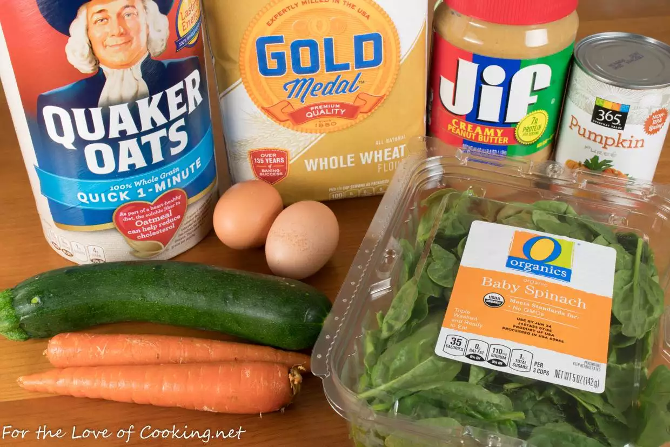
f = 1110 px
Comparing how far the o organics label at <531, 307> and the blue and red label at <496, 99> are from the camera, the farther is the blue and red label.
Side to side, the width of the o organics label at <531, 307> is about 9.4 centimeters.
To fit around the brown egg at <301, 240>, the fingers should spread 4.4 centimeters.
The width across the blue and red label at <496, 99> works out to 9.1 centimeters.
